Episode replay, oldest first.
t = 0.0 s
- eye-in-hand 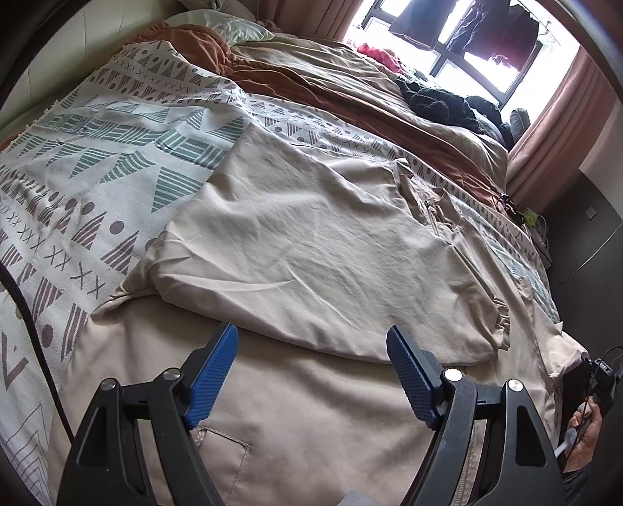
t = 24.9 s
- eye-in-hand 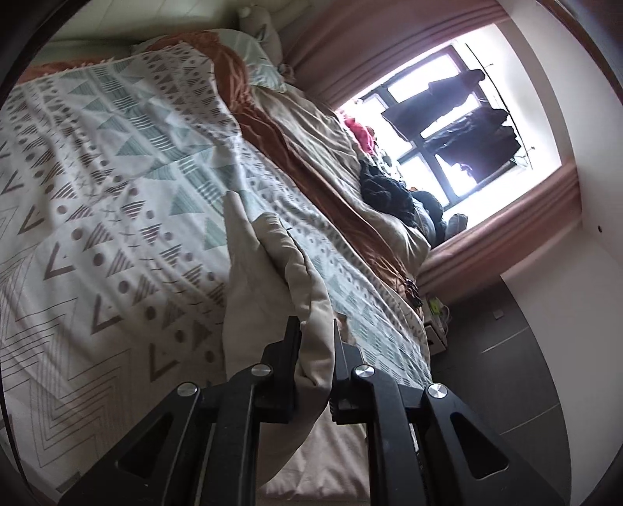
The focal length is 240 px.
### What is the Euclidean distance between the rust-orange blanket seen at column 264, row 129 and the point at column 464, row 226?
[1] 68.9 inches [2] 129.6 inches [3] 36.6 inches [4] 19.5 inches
[1] 68.9 inches

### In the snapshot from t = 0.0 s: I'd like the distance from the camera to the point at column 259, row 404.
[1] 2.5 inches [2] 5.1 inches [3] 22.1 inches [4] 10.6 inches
[2] 5.1 inches

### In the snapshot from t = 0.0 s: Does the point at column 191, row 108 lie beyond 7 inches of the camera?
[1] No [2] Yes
[2] Yes

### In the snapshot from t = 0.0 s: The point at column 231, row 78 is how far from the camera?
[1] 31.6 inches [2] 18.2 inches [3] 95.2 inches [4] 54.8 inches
[2] 18.2 inches

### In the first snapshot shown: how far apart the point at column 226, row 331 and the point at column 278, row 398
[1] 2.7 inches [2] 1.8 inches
[1] 2.7 inches

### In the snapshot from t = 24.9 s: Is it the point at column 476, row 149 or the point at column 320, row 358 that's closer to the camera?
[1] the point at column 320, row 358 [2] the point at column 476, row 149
[1] the point at column 320, row 358

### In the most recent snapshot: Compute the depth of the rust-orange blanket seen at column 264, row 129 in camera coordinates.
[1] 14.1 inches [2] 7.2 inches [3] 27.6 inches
[3] 27.6 inches

